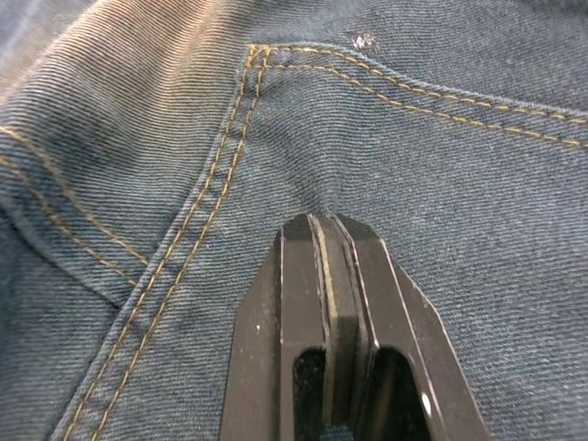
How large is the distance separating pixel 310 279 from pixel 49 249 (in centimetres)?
6.7

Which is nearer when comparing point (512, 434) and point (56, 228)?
point (512, 434)

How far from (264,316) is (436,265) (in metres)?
0.04

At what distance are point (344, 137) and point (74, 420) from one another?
0.301ft

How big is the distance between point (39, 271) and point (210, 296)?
0.134 ft

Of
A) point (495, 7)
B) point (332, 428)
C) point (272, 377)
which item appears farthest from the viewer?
point (495, 7)

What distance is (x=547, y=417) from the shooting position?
71 millimetres

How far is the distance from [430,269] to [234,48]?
8.8 cm

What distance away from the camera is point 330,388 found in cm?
6.4

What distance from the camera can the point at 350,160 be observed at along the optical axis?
0.10 meters

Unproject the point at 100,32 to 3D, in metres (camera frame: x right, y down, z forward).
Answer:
(-0.054, -0.053, 0.106)

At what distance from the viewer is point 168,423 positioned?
8.4 centimetres

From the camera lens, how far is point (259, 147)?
0.355 ft

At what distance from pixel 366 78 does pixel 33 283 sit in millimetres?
100

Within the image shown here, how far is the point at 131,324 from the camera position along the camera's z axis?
0.09m

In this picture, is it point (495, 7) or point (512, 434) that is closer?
point (512, 434)

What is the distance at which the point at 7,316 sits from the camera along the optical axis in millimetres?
88

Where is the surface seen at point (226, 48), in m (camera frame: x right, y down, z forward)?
(-0.021, -0.054, 0.120)

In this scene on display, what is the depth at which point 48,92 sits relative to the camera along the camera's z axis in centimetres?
9.0

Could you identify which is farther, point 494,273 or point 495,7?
point 495,7

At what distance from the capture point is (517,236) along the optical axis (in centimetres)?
8.7

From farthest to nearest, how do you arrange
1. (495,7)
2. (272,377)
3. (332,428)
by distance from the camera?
(495,7) → (332,428) → (272,377)

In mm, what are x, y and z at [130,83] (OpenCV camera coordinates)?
(-47, -40, 111)
